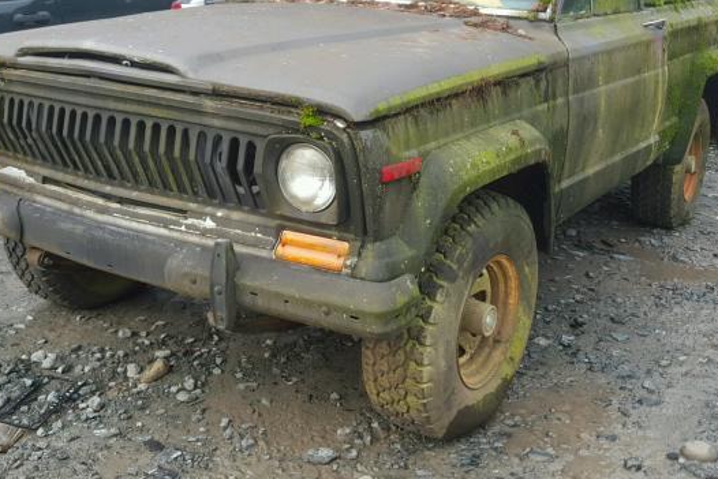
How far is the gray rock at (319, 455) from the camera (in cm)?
293.2
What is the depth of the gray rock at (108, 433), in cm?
304.7
